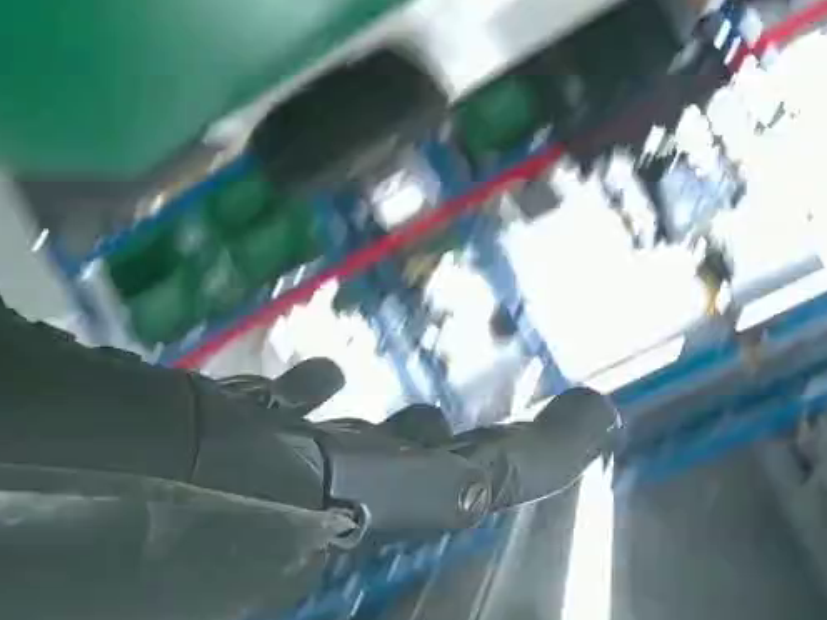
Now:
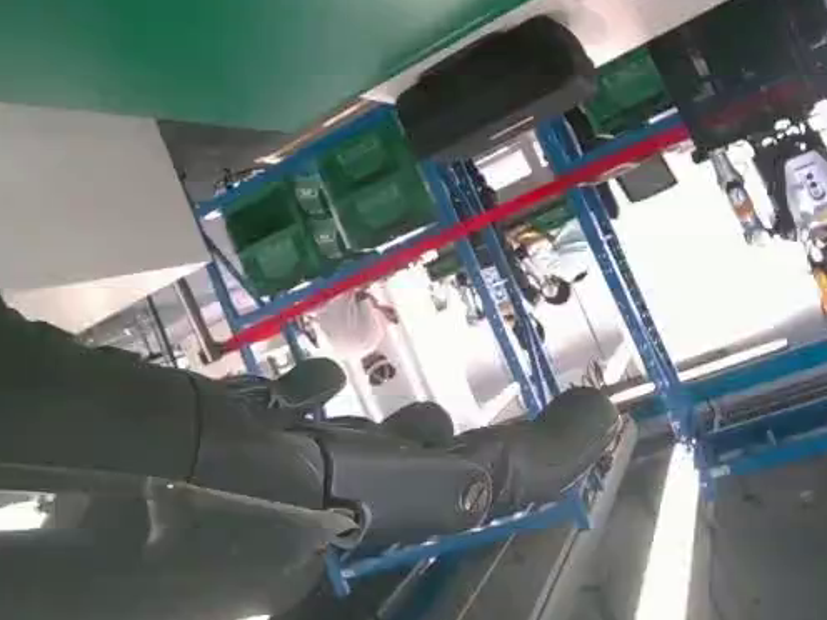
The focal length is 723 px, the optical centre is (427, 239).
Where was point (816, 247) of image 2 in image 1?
[699, 248]
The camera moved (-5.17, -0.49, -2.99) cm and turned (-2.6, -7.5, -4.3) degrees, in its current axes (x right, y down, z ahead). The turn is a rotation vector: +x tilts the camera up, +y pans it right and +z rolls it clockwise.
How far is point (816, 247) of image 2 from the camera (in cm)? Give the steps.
Same point in image 1: (699, 248)
Lens distortion: small
With the camera's turn undone = (699, 248) rotated by (2.6, 7.5, 4.3) degrees = (813, 240)
Disparity in y = 240 − 247 = -7 px, too small to triangulate
Estimated depth ≈ 301.7 cm
